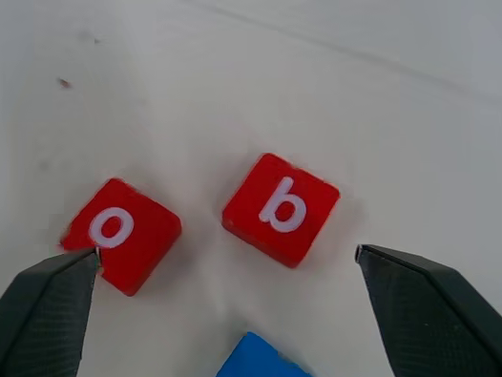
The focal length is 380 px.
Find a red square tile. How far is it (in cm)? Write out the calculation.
Location: (279, 210)
Opposite edges: (242, 185), (318, 230)
Apparent size = √((318 - 242)² + (230 - 185)²) = 88 px
True size ≈ 3.2 cm
Distance from the camera = focal length × true size / apparent size = 380 × 3.2 / 88 = 13.8 cm
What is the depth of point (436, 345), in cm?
7.0
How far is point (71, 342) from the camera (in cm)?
8.2
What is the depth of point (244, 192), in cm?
13.9
